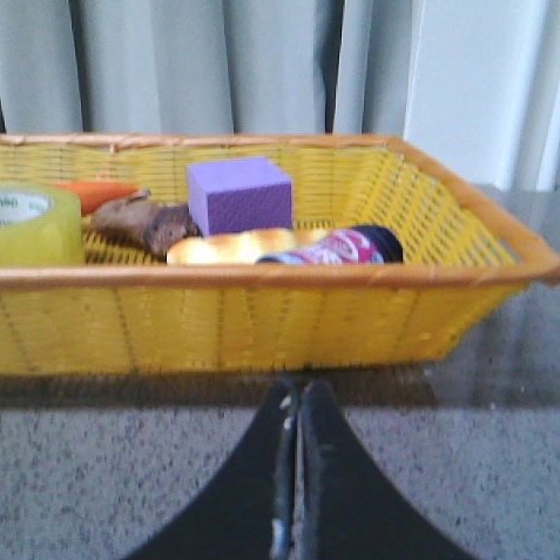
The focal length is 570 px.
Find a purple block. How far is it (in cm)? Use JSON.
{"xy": [236, 195], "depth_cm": 37.0}
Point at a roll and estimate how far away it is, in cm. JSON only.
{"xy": [29, 224], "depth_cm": 31.6}
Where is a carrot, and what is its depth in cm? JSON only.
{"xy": [95, 193], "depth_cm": 43.6}
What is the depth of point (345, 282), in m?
0.226
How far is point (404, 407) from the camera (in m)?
0.275
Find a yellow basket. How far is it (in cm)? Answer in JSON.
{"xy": [123, 312], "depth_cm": 23.7}
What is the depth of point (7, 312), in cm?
23.4
